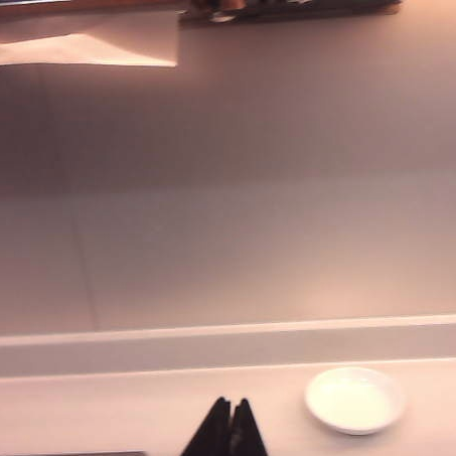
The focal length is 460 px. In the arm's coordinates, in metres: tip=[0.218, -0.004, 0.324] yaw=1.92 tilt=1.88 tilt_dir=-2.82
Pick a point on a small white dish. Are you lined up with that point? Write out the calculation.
Small white dish: pixel (354, 401)
Where the gripper would land if it went straight down: below the image
Error right in the image ≈ 0.074 m
Error up in the image ≈ 0.358 m
Image right, in the arm's axes = (cos(yaw), sin(yaw)) = (cos(1.92), sin(1.92)) = (-0.342, 0.940)
Image up, in the arm's axes = (-sin(yaw), cos(yaw)) = (-0.940, -0.342)
Move = error right × image right + error up × image up = 0.074 × (-0.342, 0.940) + 0.358 × (-0.940, -0.342) = (-0.362, -0.053) m
Target = tip + move = (0.218, -0.004) + (-0.362, -0.053) = (-0.144, -0.057) m
Distance to move = √((-0.362)² + (-0.053)²) = 0.366 m
Lined up (within 0.02 m)? 0.366 ≥ 0.02, so no
